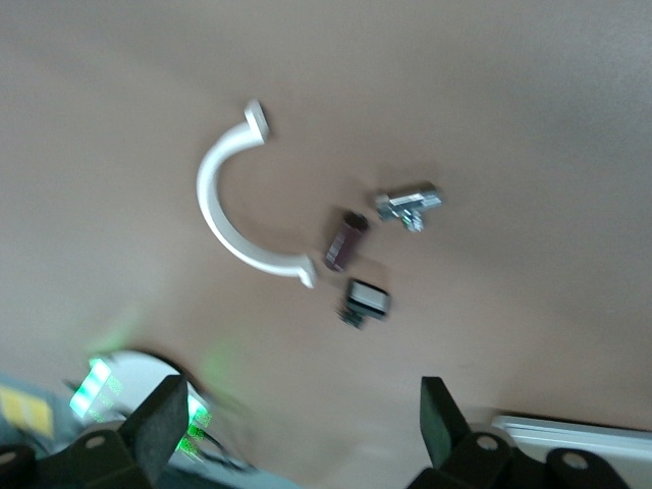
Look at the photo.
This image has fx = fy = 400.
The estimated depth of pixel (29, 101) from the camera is 387 millimeters.
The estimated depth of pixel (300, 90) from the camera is 342 millimeters.
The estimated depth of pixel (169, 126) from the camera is 381 millimeters.
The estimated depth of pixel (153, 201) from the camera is 437 millimeters.
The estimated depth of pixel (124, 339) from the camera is 600 millimeters.
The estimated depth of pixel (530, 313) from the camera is 451 millimeters.
